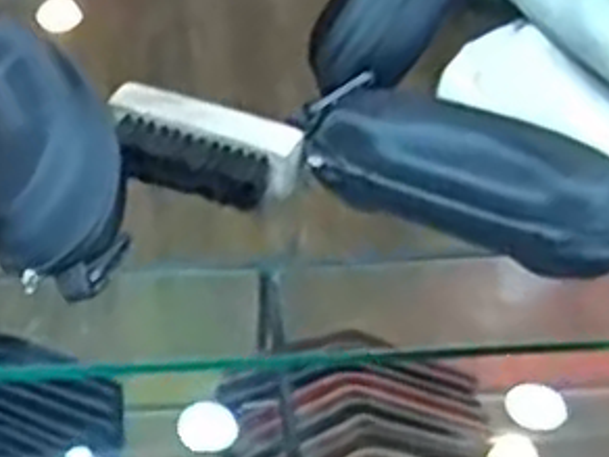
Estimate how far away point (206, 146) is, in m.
0.589
